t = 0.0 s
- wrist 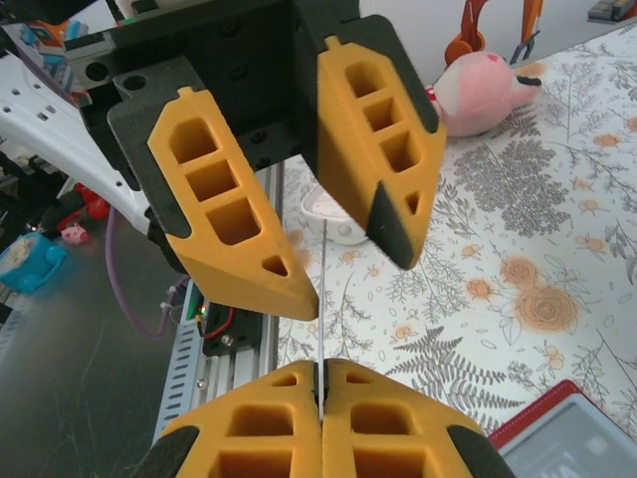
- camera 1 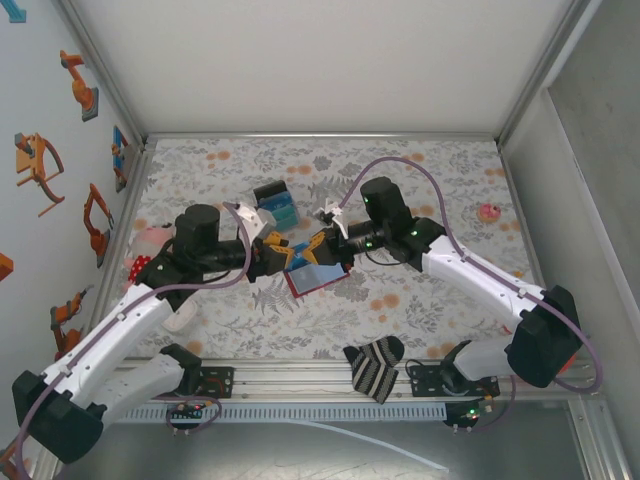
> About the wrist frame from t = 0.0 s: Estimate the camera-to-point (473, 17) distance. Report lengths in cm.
57.9
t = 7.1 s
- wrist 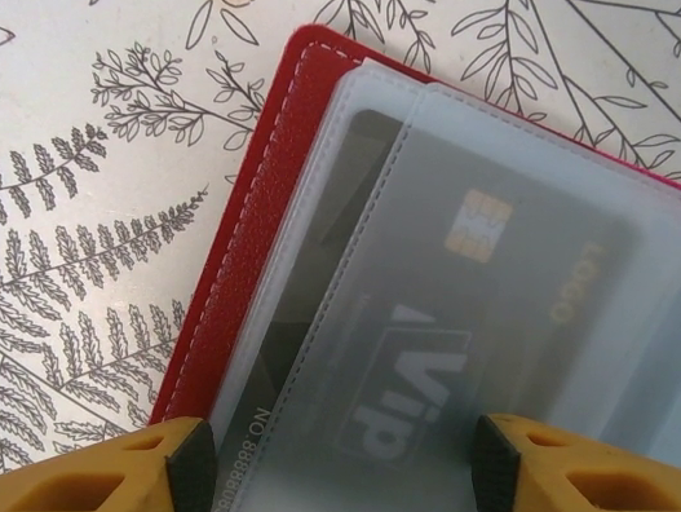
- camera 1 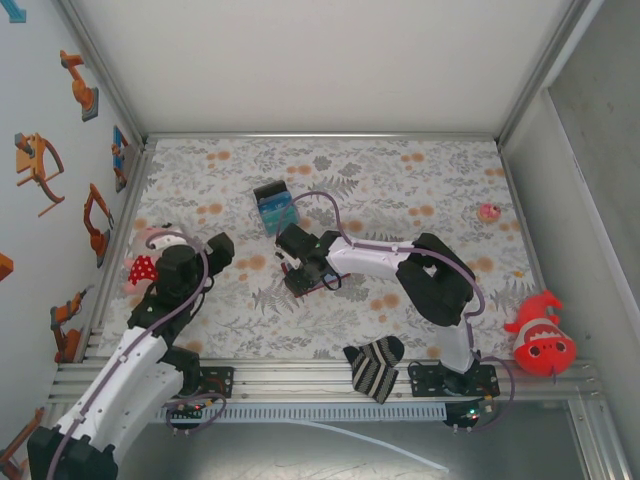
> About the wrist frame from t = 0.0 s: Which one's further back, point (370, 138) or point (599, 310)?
point (599, 310)
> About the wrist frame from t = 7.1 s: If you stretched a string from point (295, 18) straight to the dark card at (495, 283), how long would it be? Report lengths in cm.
6.1
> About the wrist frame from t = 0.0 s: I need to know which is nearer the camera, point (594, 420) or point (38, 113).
point (594, 420)
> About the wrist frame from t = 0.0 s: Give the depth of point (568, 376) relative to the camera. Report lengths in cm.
29.3
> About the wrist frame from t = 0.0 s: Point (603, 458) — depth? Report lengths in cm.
25.0
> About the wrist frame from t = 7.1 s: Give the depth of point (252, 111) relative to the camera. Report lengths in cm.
9.6
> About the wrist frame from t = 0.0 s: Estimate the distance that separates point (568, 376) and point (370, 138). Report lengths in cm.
28.6
